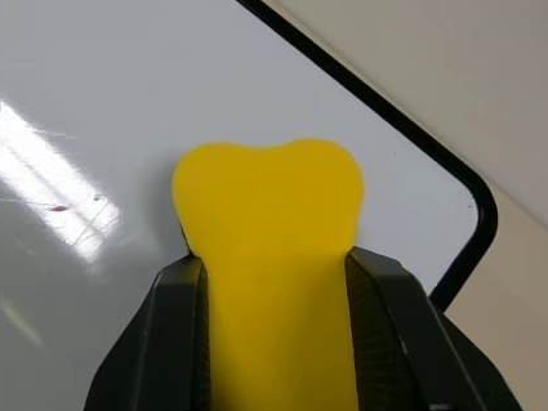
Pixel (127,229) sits eleven centimetres from the camera.
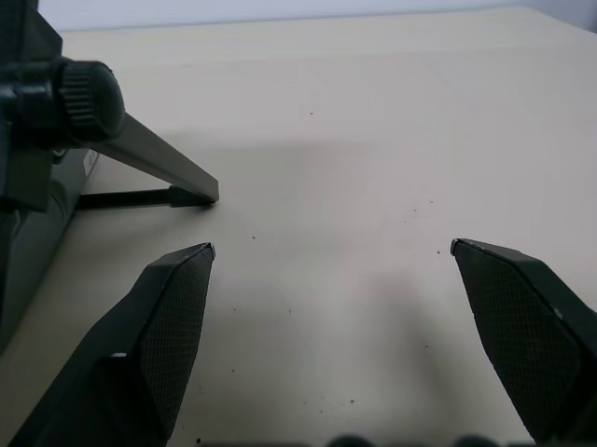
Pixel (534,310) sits seven centimetres from the camera.
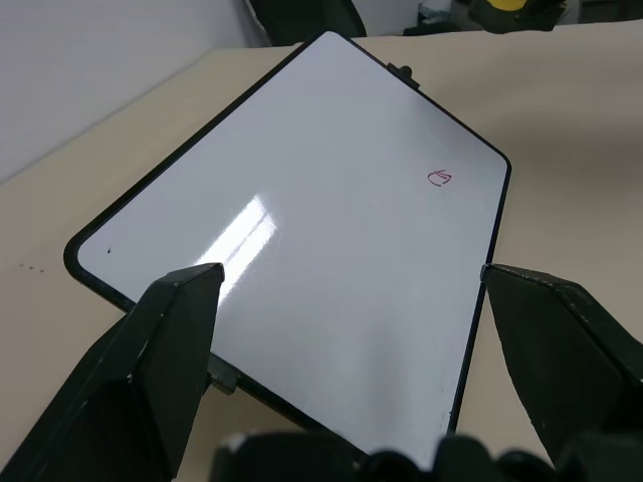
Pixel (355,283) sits twenty-one centimetres from the camera.
